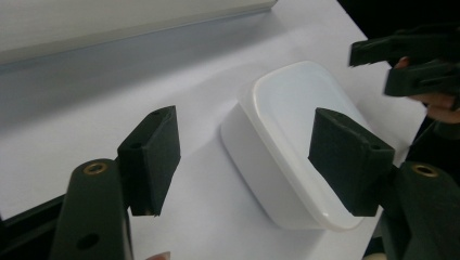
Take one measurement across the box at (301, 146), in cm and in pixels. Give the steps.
True size ≈ 11.9 cm
Endpoints: (257, 79), (358, 230)
Size in the image = √((358 − 257)² + (230 − 79)²) = 182 px
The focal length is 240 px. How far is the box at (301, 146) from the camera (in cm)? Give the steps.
Distance from the camera = focal length × true size ÷ size in the image = 240 × 11.9 ÷ 182 = 15.7 cm
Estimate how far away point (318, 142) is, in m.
0.107
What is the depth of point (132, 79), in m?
0.189
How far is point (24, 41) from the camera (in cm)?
14.9
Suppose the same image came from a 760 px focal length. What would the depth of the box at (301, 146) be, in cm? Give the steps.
Distance from the camera = focal length × true size ÷ size in the image = 760 × 11.9 ÷ 182 = 49.7 cm
